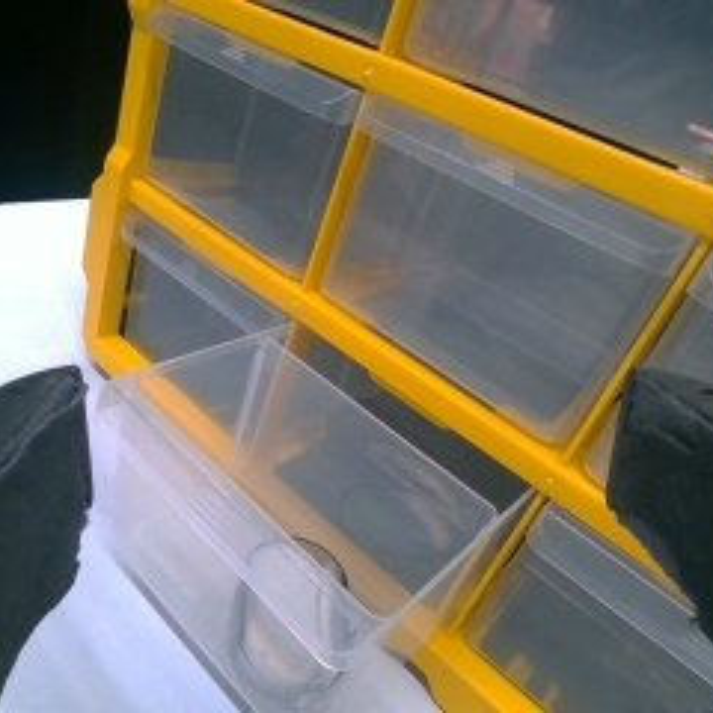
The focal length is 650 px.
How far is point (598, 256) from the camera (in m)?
0.195
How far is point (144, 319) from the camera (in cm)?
35.9
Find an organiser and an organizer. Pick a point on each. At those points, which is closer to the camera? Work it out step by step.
Organiser: at (500, 268), depth ~ 21.8 cm
Organizer: at (378, 268), depth ~ 25.0 cm
Compare the depths: 21.8 < 25.0
Answer: organiser
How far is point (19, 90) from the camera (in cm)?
71.8
